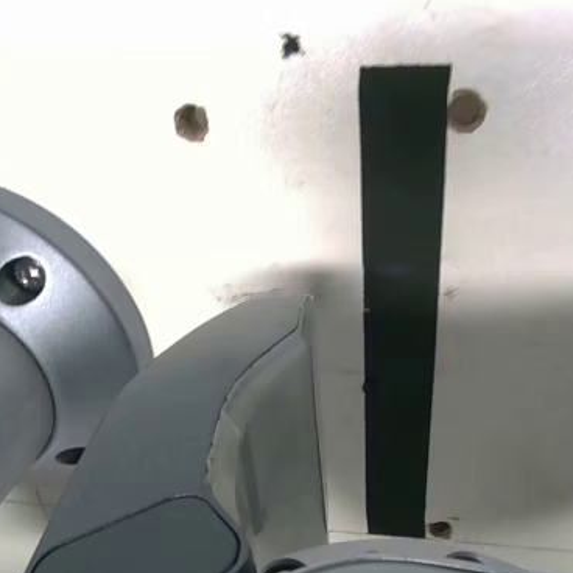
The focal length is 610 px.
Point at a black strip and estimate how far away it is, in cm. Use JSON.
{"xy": [400, 100], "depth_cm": 13.7}
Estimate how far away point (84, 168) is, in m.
0.157
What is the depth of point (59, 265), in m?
0.161
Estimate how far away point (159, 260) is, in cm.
16.8
